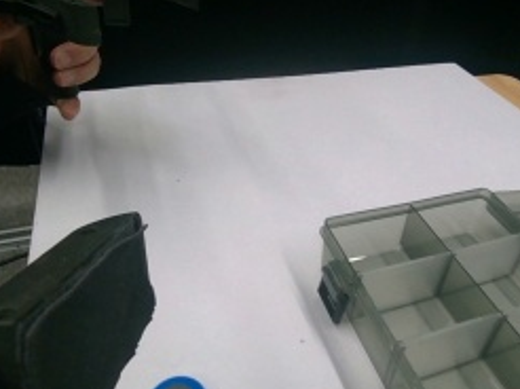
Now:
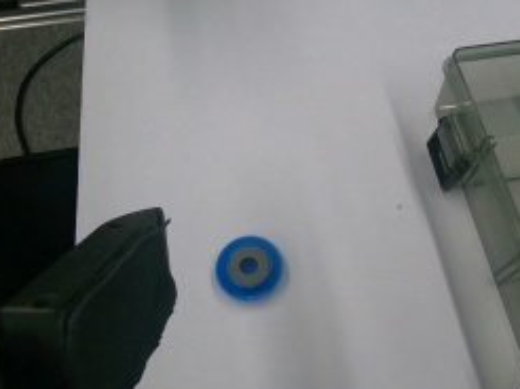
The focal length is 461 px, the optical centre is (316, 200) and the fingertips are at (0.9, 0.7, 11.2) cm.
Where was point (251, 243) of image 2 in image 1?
[177, 382]
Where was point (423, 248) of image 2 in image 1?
[325, 371]
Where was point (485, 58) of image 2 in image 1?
[349, 224]
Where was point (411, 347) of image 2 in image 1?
out of view
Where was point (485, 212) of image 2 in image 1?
[366, 331]
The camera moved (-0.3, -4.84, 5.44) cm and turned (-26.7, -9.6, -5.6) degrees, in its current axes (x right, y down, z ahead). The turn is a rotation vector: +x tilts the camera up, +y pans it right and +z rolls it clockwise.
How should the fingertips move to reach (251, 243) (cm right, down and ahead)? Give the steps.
Match in image 1: (177, 382)
Lens distortion: small
Without the rotation = (177, 382) rotated by (26.7, 9.6, 5.6) degrees = (259, 147)
Parallax in y = 147 − 243 = -96 px
Pixels from centre = 147 − 200 = -53 px
Depth = (focal length × move down − pixels from centre × move ahead) ÷ parallax = (461 × (-4.84) − (-53) × 5.44) ÷ (-96) = (-2231.24 − (-288.32)) ÷ (-96) = -1942.92 ÷ (-96) = 20.2 cm
Right of the camera = (x − centre x) × depth ÷ focal length = (251 − 316) × 20.2 ÷ 461 = -2.8 cm
Down from the camera = (y − centre y) × depth ÷ focal length = (243 − 200) × 20.2 ÷ 461 = 1.9 cm
Offset = (right, down, depth) − fingertips = (-2.8, 1.9, 20.2) − (0.9, 0.7, 11.2) = (-3.7, 1.2, 9.0) cm
Between the fingers? no
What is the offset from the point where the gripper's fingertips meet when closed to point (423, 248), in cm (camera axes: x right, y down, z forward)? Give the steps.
Match in image 1: (325, 371)
Lens distortion: small
Without the rotation = (325, 371) rotated by (26.7, 9.6, 5.6) degrees = (396, 153)
Parallax in y = 153 − 248 = -95 px
Pixels from centre = 153 − 200 = -47 px
Depth = (focal length × move down − pixels from centre × move ahead) ÷ parallax = (461 × (-4.84) − (-47) × 5.44) ÷ (-95) = (-2231.24 − (-255.68)) ÷ (-95) = -1975.56 ÷ (-95) = 20.8 cm
Right of the camera = (x − centre x) × depth ÷ focal length = (423 − 316) × 20.8 ÷ 461 = 4.8 cm
Down from the camera = (y − centre y) × depth ÷ focal length = (248 − 200) × 20.8 ÷ 461 = 2.2 cm
Offset = (right, down, depth) − fingertips = (4.8, 2.2, 20.8) − (0.9, 0.7, 11.2) = (3.9, 1.5, 9.6) cm
Between the fingers? no
